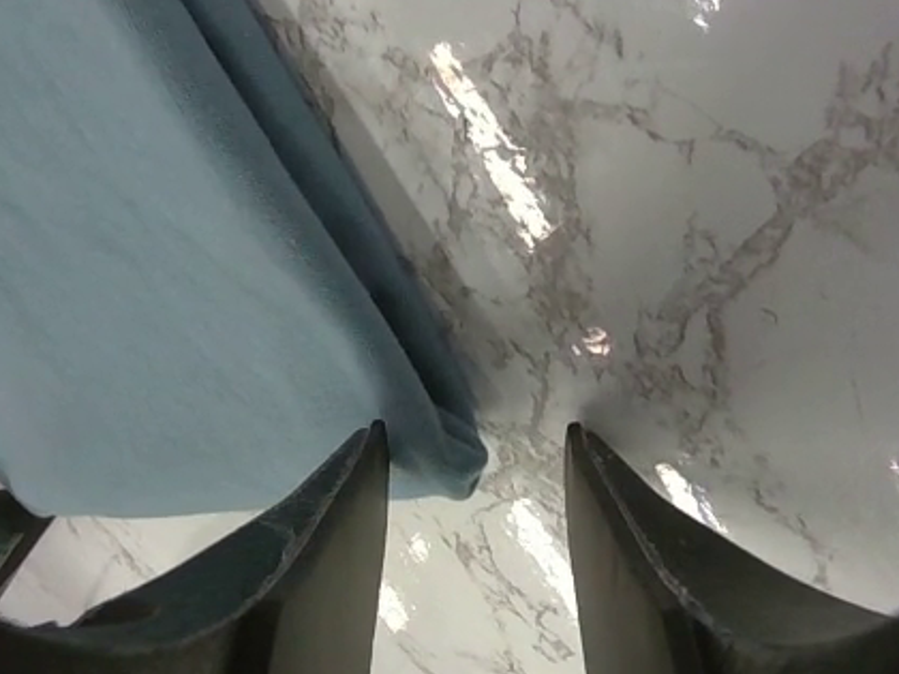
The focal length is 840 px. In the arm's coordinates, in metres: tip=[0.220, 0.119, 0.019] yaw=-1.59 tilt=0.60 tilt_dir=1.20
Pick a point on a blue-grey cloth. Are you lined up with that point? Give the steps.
Blue-grey cloth: at (84, 208)
Where the gripper would land, going straight down: (507, 409)
Gap right in the picture ≈ -0.090 m
Gap up in the picture ≈ 0.023 m
Picture right, in the arm's axes = (cos(yaw), sin(yaw)) = (cos(-1.59), sin(-1.59)) = (-0.019, -1.000)
Picture up, in the arm's axes = (-sin(yaw), cos(yaw)) = (1.000, -0.019)
Move = gap right × picture right + gap up × picture up = -0.090 × (-0.019, -1.000) + 0.023 × (1.000, -0.019) = (0.025, 0.090) m
Target = tip + move = (0.220, 0.119) + (0.025, 0.090) = (0.245, 0.209) m
Length of the move = √(0.025² + 0.090²) = 0.093 m
Lined up (within 0.02 m)? 0.093 ≥ 0.02, so no
